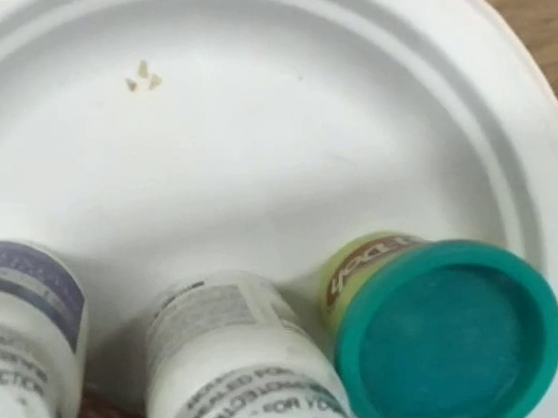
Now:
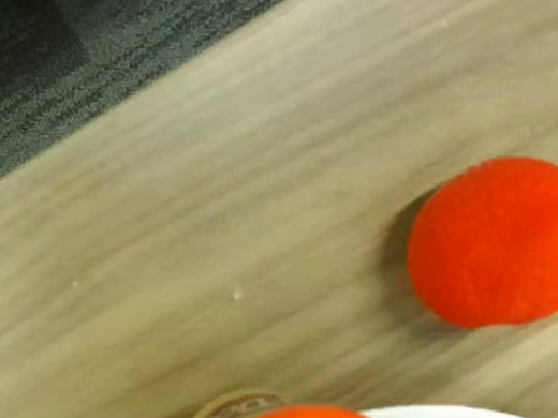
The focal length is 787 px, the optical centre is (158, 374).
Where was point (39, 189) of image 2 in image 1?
out of view
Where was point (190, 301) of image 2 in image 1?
out of view
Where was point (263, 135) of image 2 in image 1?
out of view
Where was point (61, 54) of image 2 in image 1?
out of view
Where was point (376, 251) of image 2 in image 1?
out of view
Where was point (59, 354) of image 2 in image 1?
out of view
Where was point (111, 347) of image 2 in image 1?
out of view
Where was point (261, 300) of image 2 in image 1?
out of view
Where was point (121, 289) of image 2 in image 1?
out of view
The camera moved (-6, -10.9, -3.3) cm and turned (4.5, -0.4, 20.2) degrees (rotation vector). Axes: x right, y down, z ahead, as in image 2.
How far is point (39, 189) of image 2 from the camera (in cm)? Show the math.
Same point in image 1: out of view, so can't triangulate
Depth by eye: about 20.8 cm
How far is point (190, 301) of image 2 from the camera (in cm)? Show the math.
Same point in image 1: out of view, so can't triangulate
Depth by eye: about 22.2 cm
